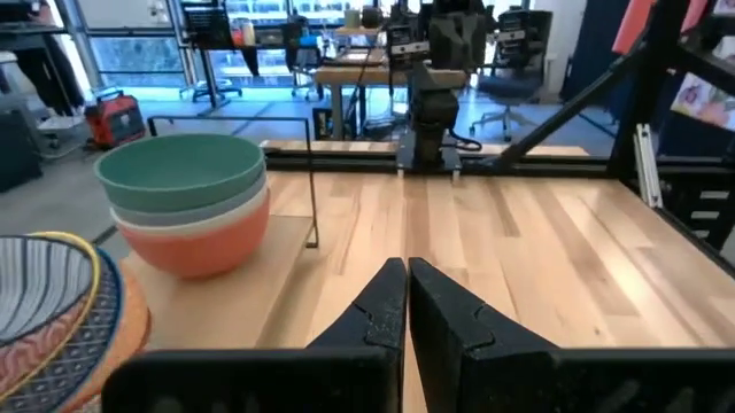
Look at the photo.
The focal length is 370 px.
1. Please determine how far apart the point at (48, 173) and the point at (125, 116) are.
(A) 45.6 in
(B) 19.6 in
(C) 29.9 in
C
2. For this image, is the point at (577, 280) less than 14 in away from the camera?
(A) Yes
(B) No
B
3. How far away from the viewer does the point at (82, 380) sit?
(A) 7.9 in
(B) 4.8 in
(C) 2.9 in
A
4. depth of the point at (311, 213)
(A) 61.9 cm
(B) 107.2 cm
A
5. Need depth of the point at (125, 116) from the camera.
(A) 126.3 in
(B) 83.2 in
A
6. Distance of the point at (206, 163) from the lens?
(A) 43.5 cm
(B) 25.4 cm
A
